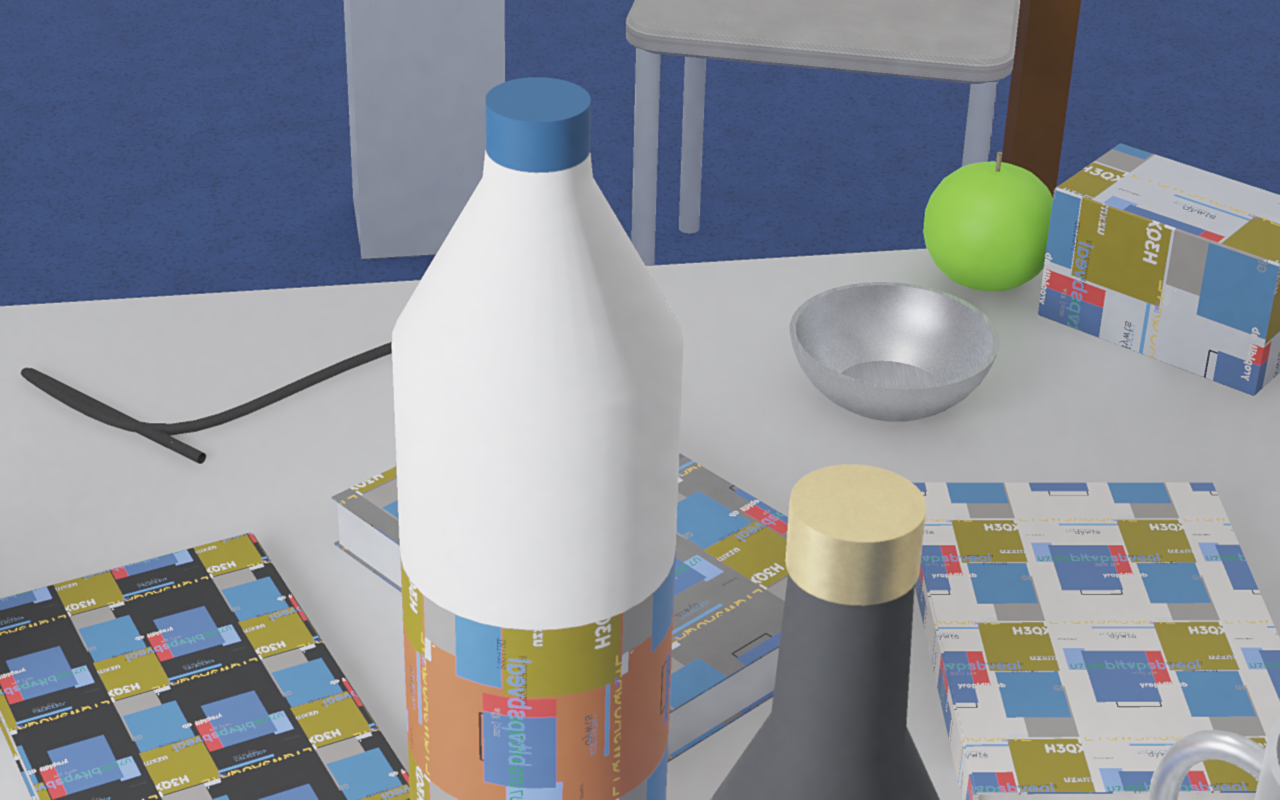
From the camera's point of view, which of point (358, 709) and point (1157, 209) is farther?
point (1157, 209)

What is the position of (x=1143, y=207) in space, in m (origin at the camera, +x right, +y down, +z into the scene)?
(0.245, -0.094, 1.130)

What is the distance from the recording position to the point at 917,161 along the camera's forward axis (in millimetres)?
3381

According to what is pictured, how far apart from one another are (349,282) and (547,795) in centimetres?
234.2

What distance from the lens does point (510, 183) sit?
25.98 inches

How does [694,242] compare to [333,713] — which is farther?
[694,242]

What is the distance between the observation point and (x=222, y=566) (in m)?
0.967

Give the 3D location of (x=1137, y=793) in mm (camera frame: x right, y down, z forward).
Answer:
(183, 145, 855)

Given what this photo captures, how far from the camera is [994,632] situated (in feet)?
3.061

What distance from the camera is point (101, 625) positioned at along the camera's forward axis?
0.931 metres

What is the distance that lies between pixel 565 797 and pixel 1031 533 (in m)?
0.320

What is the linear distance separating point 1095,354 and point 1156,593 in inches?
8.75

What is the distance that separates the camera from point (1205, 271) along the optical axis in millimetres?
1112

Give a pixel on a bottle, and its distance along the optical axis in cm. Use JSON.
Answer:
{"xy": [537, 481], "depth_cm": 67.8}

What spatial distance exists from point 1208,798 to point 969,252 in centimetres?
38.5

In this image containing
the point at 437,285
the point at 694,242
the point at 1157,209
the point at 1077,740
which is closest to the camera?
the point at 437,285

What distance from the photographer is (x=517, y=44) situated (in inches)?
145.73

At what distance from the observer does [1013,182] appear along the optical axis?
1.174m
